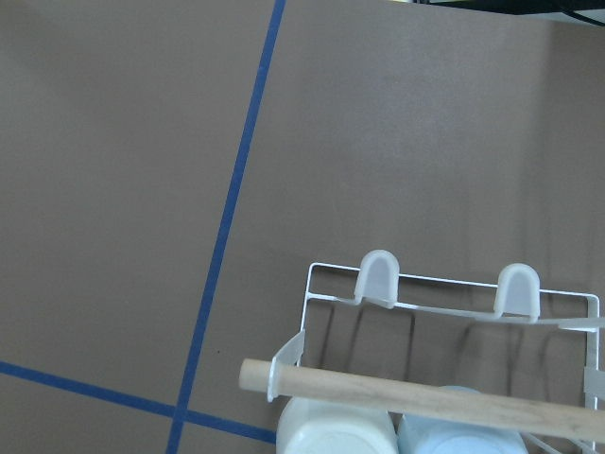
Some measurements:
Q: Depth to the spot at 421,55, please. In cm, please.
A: 39.4
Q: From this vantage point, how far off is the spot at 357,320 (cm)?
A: 36.3
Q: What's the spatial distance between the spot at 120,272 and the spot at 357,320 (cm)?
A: 21.5
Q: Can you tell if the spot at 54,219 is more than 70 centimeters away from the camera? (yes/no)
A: No.
